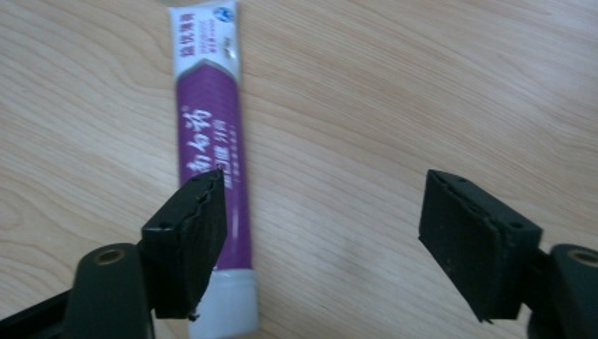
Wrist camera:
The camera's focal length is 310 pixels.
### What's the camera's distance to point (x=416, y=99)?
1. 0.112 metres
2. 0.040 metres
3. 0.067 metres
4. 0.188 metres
4

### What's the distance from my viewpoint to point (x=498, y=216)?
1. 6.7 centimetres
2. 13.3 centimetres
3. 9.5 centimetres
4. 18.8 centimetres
1

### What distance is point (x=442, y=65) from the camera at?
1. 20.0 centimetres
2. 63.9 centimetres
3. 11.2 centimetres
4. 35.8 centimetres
1

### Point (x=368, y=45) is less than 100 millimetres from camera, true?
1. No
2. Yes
1

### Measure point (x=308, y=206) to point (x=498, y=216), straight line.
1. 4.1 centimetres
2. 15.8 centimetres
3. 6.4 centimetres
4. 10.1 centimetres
4

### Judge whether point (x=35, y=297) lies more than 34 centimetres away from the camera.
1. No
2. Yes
1

